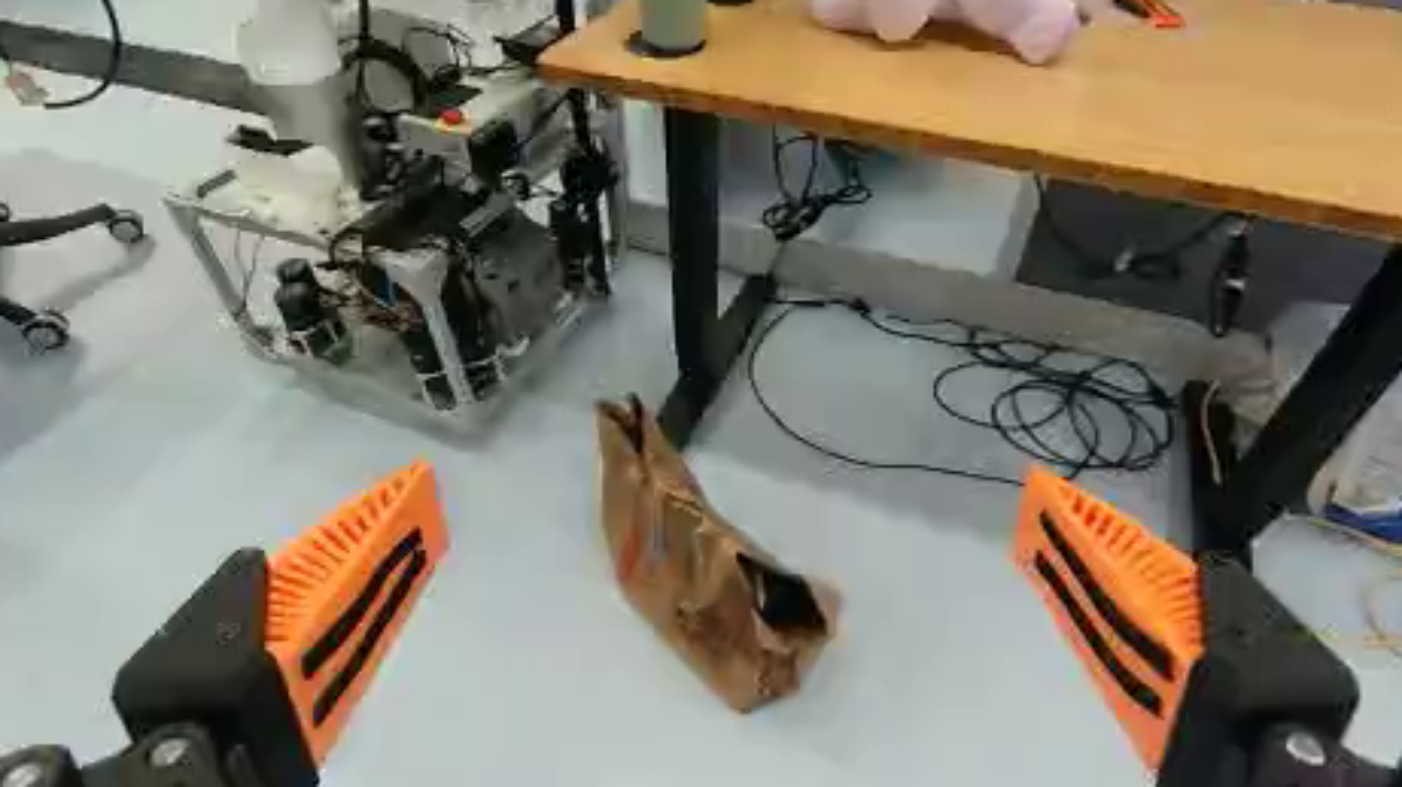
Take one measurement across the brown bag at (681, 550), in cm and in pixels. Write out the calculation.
Real size ~ 36.2 cm
Opposite edges: (596, 466), (804, 671)
Apparent size = sqrt((804 - 596)**2 + (671 - 466)**2) = 292 px
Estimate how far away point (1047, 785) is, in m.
0.886
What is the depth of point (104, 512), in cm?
116.8
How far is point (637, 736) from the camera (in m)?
0.922
